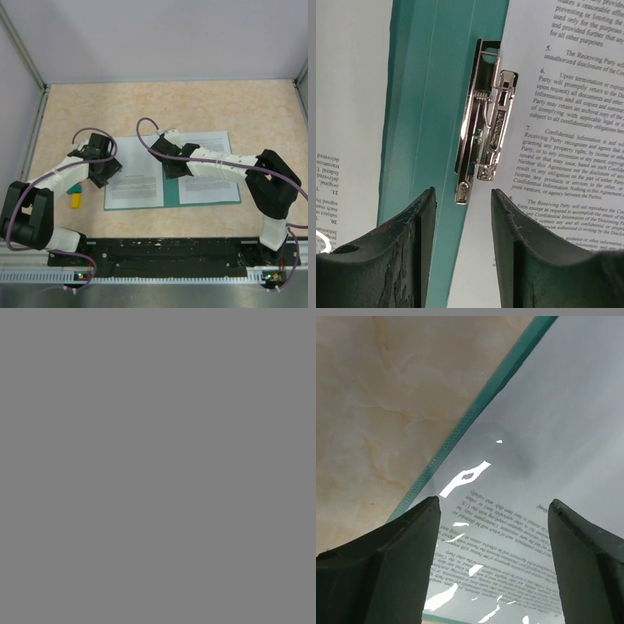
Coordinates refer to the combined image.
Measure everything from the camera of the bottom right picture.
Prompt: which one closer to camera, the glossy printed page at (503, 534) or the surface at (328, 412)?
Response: The surface at (328, 412), I think.

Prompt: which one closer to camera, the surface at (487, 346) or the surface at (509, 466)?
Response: The surface at (487, 346), I think.

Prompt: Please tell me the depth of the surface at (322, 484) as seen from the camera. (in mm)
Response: 143 millimeters, roughly.

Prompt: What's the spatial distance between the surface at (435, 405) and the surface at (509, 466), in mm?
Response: Looks like 55 millimeters.

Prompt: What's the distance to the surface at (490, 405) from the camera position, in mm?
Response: 138 millimeters, roughly.

